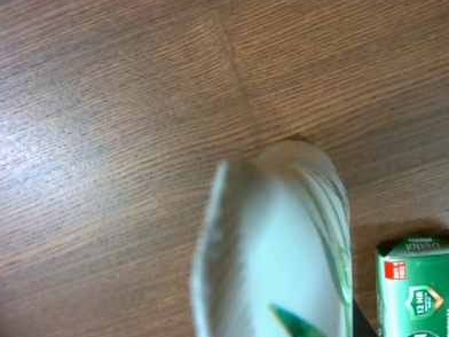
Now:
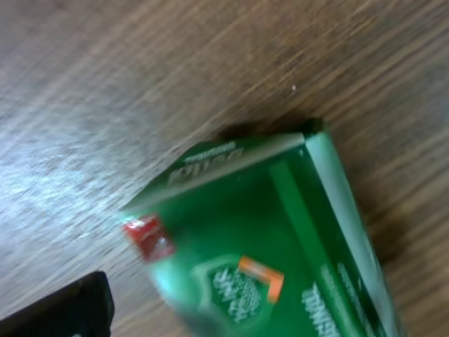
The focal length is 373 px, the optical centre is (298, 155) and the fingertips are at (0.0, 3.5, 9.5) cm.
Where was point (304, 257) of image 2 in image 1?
out of view
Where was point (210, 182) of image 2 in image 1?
[430, 255]
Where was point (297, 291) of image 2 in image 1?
[446, 308]
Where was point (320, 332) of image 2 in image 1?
[447, 328]
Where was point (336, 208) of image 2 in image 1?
out of view
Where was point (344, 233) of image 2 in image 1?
out of view
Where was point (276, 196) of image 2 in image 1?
out of view
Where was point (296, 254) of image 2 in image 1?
out of view
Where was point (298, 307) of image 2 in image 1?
[443, 314]
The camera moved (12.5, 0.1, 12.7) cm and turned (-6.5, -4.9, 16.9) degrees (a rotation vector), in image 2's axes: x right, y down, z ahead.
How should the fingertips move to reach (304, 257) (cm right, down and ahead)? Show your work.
Match in image 1: out of view, so can't triangulate
Depth ≈ 8.8 cm
Right of the camera = (x - centre x) * depth / focal length = (304 - 298) * 8.8 / 373 = 0.1 cm
Down from the camera = (y - centre y) * depth / focal length = (257 - 155) * 8.8 / 373 = 2.4 cm
From the fingertips = (right, down, depth) - fingertips = (0.1, 2.4, 8.8) - (0.0, 3.5, 9.5) = (0.1, -1.1, -0.7) cm
Between the fingers? maybe
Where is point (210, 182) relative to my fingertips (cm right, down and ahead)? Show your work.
Match in image 1: (430, 255)
Lens distortion: small
Corrected for the turn = (430, 255) rotated by (6.5, 4.9, -16.9) degrees = (482, 166)
Parallax in x = 482 - 210 = 272 px
Pixels from centre = 482 - 298 = 184 px
Depth = (focal length * move right - pixels from centre * move ahead) / parallax = (373 * 12.5 - 184 * 12.7) / 272 = (4662.5 - 2336.8) / 272 = 2325.7 / 272 = 8.6 cm
Right of the camera = (x - centre x) * depth / focal length = (210 - 298) * 8.6 / 373 = -2.0 cm
Down from the camera = (y - centre y) * depth / focal length = (182 - 155) * 8.6 / 373 = 0.6 cm
From the fingertips = (right, down, depth) - fingertips = (-2.0, 0.6, 8.6) - (0.0, 3.5, 9.5) = (-2.0, -2.9, -0.9) cm
Between the fingers? no
